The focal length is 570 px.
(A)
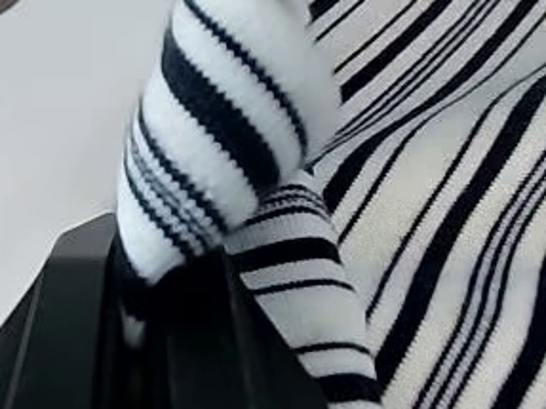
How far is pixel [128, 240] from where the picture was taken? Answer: approximately 6.7 centimeters
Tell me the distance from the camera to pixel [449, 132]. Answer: approximately 15.7 centimeters
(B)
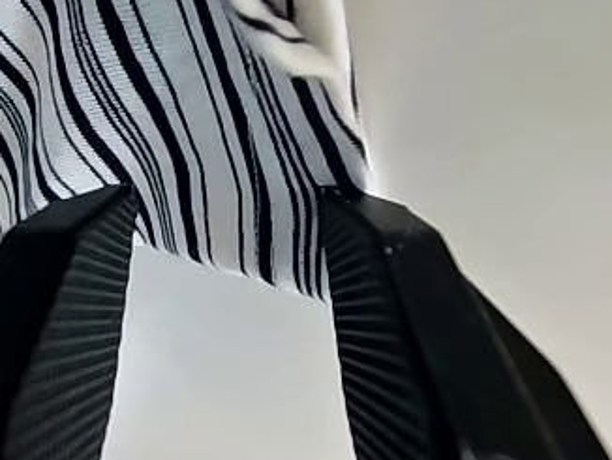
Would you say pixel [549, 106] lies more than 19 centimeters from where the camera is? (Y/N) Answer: N
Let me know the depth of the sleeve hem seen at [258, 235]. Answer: approximately 11.5 centimeters
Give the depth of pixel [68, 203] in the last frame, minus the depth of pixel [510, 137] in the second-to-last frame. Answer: -7.5 centimeters
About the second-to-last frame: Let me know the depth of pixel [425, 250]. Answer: approximately 13.5 centimeters
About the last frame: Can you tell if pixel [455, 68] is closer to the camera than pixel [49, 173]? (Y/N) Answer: Y
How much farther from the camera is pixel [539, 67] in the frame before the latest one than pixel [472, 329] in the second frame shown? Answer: 10.5 centimeters
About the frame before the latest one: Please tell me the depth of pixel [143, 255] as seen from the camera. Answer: approximately 6.6 centimeters
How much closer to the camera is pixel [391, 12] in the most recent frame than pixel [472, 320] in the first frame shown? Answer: 4.4 centimeters
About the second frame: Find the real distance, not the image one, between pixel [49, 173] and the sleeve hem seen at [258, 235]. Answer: approximately 6.7 centimeters
